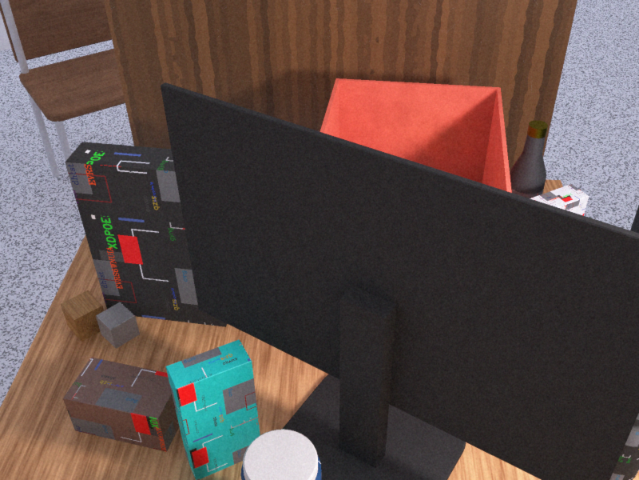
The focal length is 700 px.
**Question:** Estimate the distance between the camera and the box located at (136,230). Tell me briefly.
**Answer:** The box located at (136,230) sits about 1.008 m away.

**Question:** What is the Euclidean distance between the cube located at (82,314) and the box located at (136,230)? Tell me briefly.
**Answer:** About 0.171 m, straight-line.

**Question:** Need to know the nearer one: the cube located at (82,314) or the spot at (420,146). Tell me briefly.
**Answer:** The cube located at (82,314) is the nearer one.

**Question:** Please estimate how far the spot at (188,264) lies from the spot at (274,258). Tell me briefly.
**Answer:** Straight line: 0.258 m.

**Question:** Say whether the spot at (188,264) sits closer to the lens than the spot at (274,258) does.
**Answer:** No.

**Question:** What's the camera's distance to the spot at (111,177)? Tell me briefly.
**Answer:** The spot at (111,177) sits about 0.955 m away.

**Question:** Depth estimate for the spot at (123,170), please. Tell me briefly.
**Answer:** I'd estimate 0.944 m.

